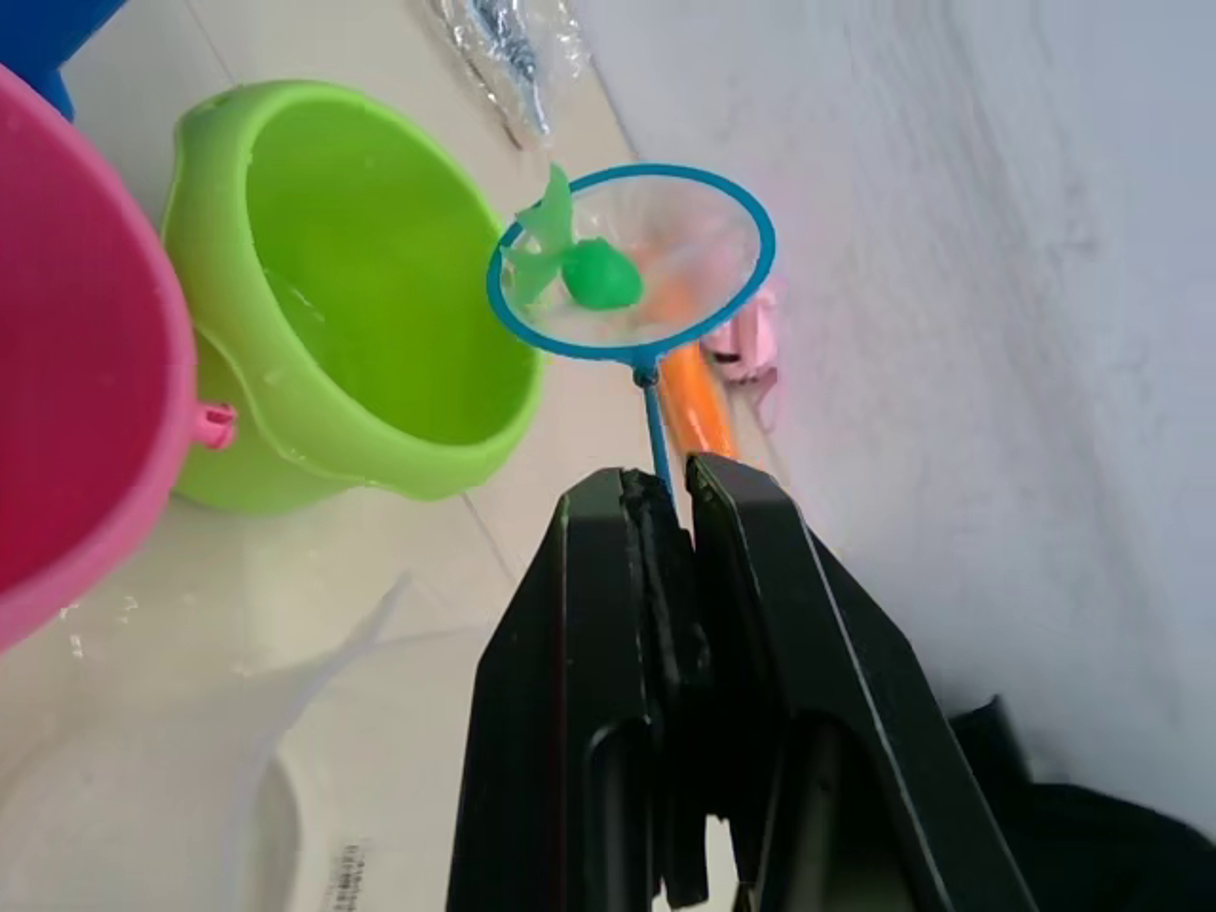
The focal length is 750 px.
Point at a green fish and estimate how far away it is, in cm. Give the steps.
Pixel: (599, 270)
Edge pixels: (511, 299), (588, 239)
Size in pixels = √((588 − 511)² + (299 − 239)²) = 98 px
True size ≈ 2.6 cm
Distance from the camera = focal length × true size / size in pixels = 750 × 2.6 / 98 = 19.9 cm
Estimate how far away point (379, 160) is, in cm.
23.4
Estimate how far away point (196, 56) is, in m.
0.29
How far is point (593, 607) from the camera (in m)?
0.06
